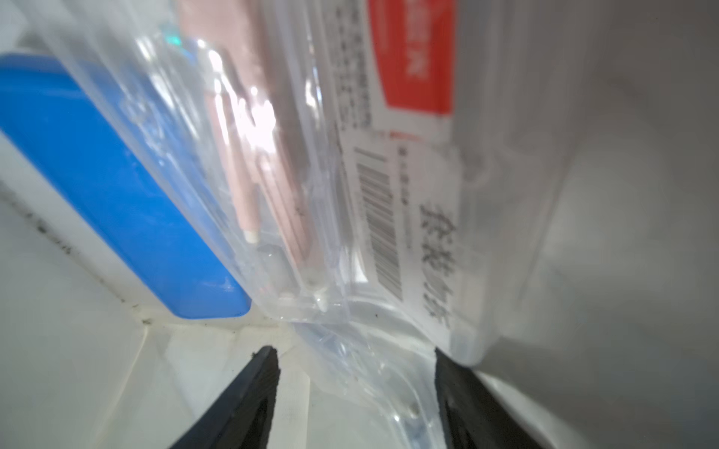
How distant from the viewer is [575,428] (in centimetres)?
6.6

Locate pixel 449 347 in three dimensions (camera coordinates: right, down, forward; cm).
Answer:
(3.2, 4.1, 8.8)

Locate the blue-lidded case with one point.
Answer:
(117, 186)

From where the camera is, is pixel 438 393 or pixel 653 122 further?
pixel 438 393

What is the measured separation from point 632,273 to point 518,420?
0.203 ft

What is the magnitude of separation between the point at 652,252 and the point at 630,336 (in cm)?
1.8

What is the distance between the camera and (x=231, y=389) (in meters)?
0.072

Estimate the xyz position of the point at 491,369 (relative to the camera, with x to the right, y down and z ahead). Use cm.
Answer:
(4.4, 4.5, 8.1)

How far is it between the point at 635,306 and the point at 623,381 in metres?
0.018

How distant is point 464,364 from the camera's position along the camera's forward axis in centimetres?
8.6

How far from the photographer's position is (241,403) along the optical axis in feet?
0.224

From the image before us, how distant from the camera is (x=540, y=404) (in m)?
0.072

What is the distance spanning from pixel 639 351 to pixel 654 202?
2.9cm

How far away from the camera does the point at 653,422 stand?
0.051m

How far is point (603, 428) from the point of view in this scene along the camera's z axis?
6.0 cm

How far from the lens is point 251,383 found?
0.075m
